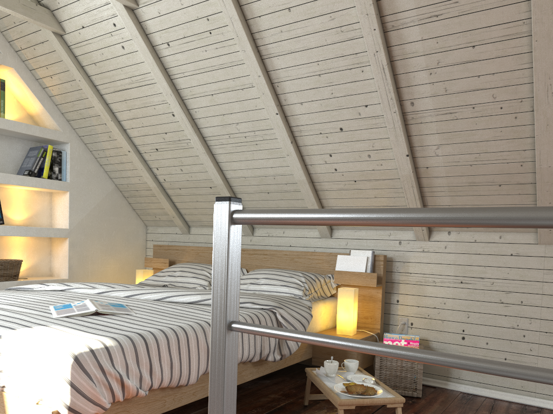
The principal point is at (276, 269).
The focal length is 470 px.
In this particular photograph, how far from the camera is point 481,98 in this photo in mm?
1948

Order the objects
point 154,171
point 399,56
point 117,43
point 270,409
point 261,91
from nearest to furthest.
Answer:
point 399,56 → point 270,409 → point 261,91 → point 117,43 → point 154,171

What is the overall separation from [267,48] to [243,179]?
896 millimetres

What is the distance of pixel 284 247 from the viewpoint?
314 cm

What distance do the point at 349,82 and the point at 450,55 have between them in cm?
44

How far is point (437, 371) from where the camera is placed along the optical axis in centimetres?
261

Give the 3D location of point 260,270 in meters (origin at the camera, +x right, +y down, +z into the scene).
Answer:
(-0.10, 0.01, 2.89)

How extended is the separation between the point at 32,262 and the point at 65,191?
1.78ft

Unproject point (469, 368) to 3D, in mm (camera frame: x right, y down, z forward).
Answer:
(221, 115, 545)

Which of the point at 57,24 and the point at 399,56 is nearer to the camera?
the point at 399,56

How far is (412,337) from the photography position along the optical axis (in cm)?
257

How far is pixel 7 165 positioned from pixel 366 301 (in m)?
2.48

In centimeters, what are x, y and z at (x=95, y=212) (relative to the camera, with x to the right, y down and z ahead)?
(-132, -41, 347)

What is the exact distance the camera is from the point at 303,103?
233 cm

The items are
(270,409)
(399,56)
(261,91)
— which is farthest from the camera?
(261,91)

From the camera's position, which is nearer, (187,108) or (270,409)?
(270,409)

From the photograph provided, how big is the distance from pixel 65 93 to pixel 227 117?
1.20m

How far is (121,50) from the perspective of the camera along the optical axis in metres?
2.56

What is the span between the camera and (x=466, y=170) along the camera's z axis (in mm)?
2228

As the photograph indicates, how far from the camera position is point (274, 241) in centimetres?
318

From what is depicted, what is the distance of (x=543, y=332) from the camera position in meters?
2.33

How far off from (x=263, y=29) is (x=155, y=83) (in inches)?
31.9

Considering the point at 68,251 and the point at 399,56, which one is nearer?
the point at 399,56
